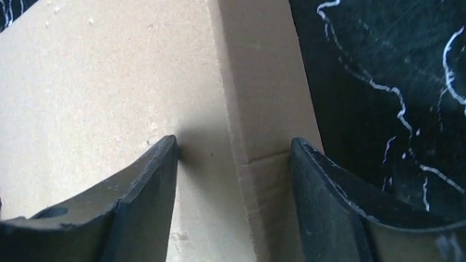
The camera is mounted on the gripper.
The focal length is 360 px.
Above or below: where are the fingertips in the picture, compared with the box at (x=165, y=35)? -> The fingertips appear below the box at (x=165, y=35) in the picture.
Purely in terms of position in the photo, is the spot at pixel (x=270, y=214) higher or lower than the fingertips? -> The spot at pixel (x=270, y=214) is lower in the photo.
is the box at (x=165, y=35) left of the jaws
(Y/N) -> Y
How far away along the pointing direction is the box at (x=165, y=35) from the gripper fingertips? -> About 3.3 cm along the axis.
